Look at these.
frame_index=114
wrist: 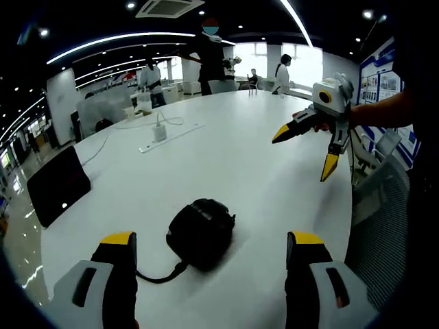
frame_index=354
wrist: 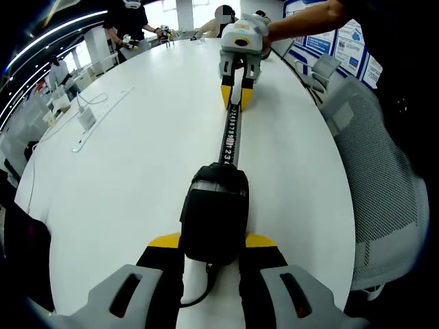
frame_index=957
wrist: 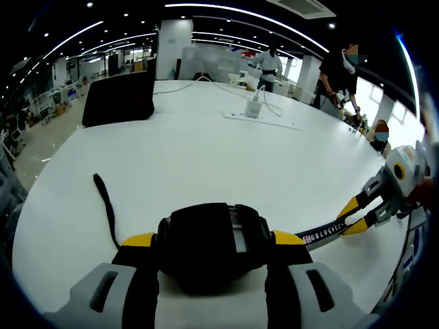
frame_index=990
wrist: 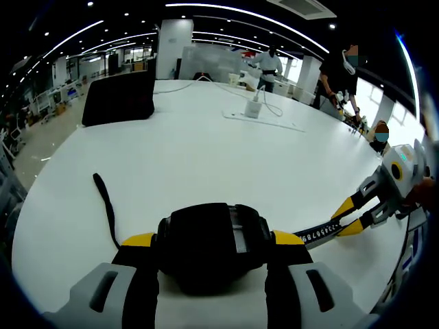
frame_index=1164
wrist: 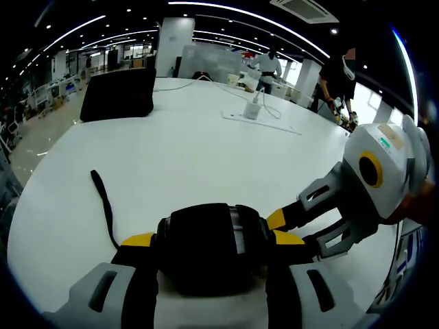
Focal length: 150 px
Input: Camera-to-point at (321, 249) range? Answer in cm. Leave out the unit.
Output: 9.0
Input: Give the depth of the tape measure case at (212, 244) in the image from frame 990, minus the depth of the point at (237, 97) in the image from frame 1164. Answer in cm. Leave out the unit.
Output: -55.2
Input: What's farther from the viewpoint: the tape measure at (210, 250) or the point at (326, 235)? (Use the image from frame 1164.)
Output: point at (326, 235)
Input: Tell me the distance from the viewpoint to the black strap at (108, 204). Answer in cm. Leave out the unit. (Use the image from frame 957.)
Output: 15.0
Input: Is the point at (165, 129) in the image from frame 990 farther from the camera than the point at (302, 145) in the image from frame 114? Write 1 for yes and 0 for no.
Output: 0
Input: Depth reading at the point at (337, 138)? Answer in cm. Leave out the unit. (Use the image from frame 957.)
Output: 52.2
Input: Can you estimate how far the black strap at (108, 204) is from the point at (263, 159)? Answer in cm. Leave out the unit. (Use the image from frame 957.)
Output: 27.8
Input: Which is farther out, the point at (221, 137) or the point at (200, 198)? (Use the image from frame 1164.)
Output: point at (221, 137)
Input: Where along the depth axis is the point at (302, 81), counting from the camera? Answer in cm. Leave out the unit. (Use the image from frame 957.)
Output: 441.8
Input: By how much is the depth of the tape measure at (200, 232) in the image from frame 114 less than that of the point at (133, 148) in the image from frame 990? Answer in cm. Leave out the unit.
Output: 11.0
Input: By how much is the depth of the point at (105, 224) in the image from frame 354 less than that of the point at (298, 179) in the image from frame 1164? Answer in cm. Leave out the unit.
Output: 10.7
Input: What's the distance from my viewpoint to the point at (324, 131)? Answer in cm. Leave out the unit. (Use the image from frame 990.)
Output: 53.9
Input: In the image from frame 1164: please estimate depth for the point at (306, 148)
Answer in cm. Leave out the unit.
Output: 37.8
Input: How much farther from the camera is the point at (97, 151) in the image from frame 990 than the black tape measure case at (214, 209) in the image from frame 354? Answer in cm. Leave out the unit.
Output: 14.2
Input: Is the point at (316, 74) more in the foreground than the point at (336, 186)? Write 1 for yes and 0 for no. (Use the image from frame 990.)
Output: 0
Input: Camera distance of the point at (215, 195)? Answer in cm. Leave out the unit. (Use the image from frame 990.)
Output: 19.9
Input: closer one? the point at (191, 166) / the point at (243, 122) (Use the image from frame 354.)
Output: point at (191, 166)
